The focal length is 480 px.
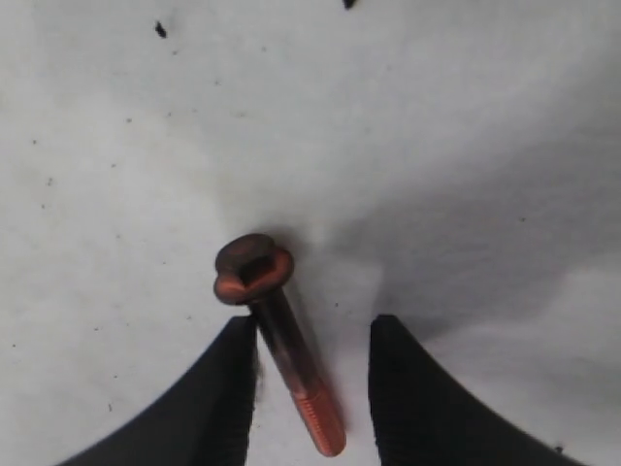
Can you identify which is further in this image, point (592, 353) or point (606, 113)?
point (592, 353)

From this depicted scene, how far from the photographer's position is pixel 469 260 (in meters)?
0.107

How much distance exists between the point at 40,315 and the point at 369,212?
0.125 meters

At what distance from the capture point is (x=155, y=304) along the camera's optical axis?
145 millimetres

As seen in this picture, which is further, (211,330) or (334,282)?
(211,330)

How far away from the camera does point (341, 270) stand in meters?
0.119

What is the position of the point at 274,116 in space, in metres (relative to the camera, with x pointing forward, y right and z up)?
(0.106, -0.009, 0.021)

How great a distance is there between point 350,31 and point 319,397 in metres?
0.094

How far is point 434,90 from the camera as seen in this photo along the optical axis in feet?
0.307

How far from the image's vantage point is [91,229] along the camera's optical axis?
0.456ft

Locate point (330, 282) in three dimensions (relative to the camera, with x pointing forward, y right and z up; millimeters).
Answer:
(121, 4, -18)

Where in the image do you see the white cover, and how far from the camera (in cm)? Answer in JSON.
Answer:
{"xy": [466, 116], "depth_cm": 9.4}

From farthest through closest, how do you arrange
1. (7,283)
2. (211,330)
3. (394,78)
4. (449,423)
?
(7,283) → (211,330) → (394,78) → (449,423)

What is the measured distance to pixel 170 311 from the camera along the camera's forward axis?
0.144m

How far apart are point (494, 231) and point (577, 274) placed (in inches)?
0.75

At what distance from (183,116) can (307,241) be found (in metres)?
0.042

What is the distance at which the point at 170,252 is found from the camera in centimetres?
13.4

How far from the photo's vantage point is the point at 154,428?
6.9 cm
